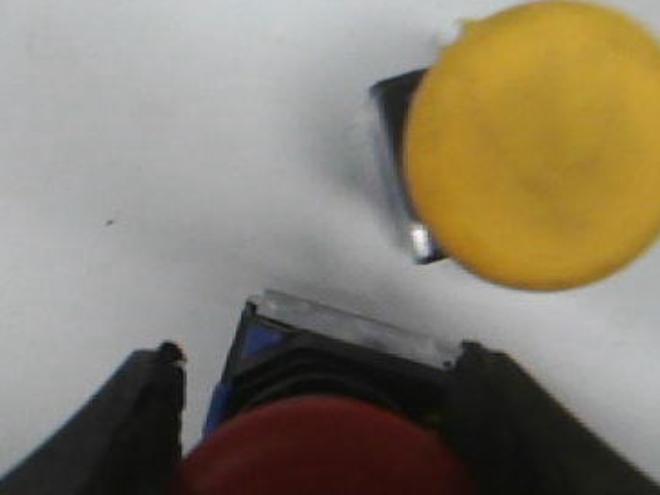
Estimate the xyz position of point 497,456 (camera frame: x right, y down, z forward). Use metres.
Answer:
(0.020, 0.025, 0.107)

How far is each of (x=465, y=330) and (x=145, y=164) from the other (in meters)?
0.077

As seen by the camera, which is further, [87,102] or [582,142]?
[87,102]

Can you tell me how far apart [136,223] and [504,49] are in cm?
10.0

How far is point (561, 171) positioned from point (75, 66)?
0.111 m

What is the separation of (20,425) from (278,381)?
82 mm

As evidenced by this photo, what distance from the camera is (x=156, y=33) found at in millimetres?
184

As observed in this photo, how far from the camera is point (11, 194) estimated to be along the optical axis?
0.185 m

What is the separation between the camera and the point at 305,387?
5.16 inches

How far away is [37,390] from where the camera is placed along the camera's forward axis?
189mm

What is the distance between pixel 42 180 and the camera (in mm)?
185

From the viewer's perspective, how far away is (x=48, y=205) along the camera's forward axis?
0.609ft

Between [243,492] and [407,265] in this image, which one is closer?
[243,492]

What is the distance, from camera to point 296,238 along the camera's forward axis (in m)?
0.190

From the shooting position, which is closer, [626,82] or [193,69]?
[626,82]

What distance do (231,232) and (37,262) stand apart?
0.041 metres

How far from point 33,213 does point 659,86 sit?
0.416 ft

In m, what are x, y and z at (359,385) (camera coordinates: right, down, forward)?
(0.004, 0.020, 0.128)

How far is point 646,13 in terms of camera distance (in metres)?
0.191

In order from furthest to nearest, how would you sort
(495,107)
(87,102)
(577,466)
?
1. (87,102)
2. (495,107)
3. (577,466)

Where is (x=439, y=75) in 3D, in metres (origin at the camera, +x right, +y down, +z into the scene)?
(0.014, -0.022, 0.115)

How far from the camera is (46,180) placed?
7.28 inches

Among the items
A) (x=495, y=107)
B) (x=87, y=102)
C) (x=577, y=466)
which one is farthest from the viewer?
(x=87, y=102)
